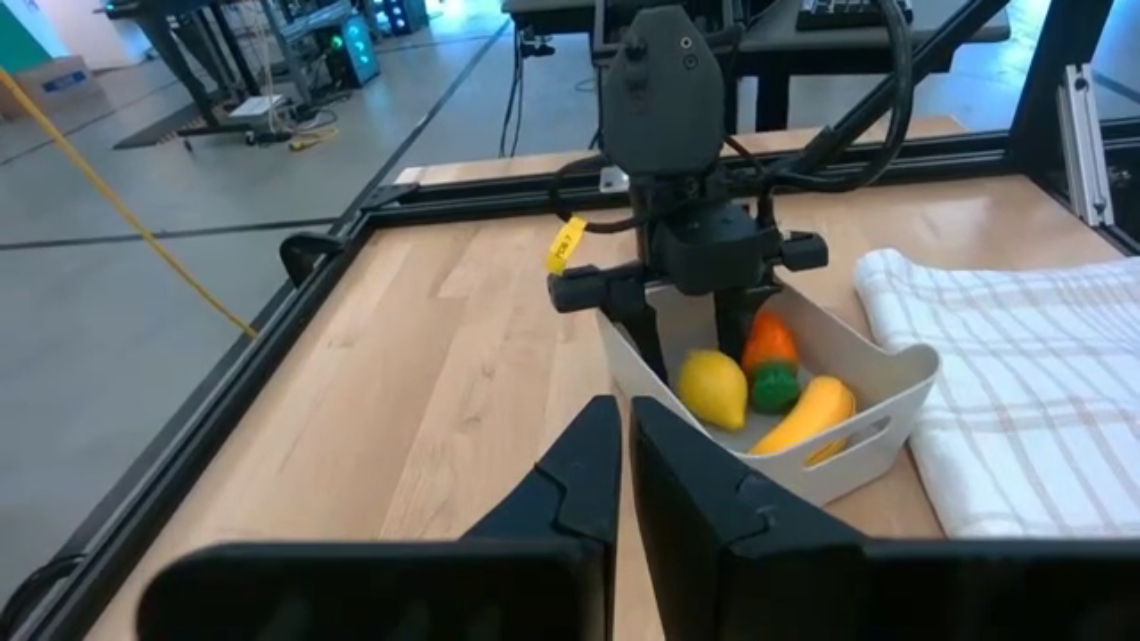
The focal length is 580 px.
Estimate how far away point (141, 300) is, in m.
2.44
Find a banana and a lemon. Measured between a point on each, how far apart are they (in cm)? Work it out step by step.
Banana: at (825, 408), depth ≈ 33.7 cm
Lemon: at (709, 381), depth ≈ 36.7 cm
Difference in the image plane ≈ 6.2 cm
Depth difference = 36.7 − 33.7 = 3.0 cm
Total distance = √(difference in the image plane² + depth difference²) = √(6.2² + 3.0²) = 6.9 cm
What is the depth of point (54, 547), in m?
1.48
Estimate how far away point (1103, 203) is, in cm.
51.4
